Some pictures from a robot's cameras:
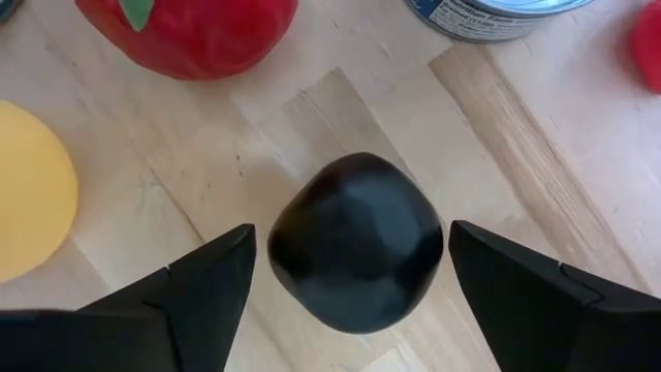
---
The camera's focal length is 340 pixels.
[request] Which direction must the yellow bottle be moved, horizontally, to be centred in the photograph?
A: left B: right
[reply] B
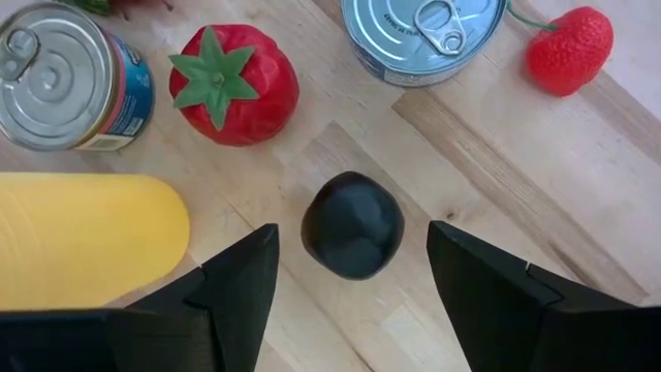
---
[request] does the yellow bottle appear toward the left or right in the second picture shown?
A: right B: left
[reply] B
